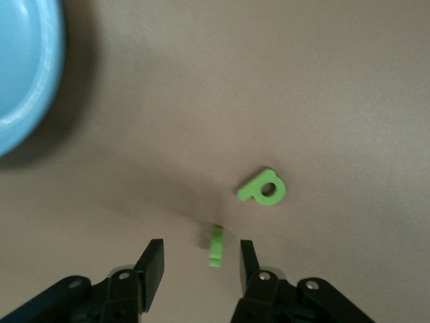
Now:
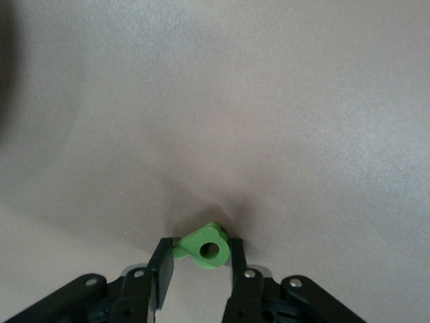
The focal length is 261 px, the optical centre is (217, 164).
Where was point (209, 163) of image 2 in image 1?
[256, 118]
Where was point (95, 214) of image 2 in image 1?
[165, 172]
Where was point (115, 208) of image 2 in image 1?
[181, 165]
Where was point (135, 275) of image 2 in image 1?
on the gripper
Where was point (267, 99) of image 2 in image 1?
[297, 61]
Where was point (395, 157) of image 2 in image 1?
[400, 95]
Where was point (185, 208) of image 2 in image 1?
[239, 157]
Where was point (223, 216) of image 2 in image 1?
[270, 160]
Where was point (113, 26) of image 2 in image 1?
[173, 18]
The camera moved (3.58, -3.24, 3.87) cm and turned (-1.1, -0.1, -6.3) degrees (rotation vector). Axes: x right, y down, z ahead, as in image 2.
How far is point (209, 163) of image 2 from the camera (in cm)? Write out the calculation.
In image 1: (256, 118)
Lens distortion: small
With the camera's turn undone = (256, 118) rotated by (1.1, 0.1, 6.3) degrees = (262, 117)
Disparity in x = 262 - 209 = 53 px
Pixels from centre = 262 - 217 = 45 px
Depth = (focal length * move right - pixels from centre * move ahead) / disparity = (261 * 3.58 - 45 * 3.87) / 53 = (934.38 - 174.15) / 53 = 760.23 / 53 = 14.3 cm
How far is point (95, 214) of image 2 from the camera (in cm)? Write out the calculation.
In image 1: (165, 172)
Lens distortion: small
With the camera's turn undone = (165, 172) rotated by (1.1, 0.1, 6.3) degrees = (165, 161)
Disparity in x = 165 - 95 = 70 px
Pixels from centre = 165 - 217 = -52 px
Depth = (focal length * move right - pixels from centre * move ahead) / disparity = (261 * 3.58 - (-52) * 3.87) / 70 = (934.38 - (-201.24)) / 70 = 1135.62 / 70 = 16.2 cm
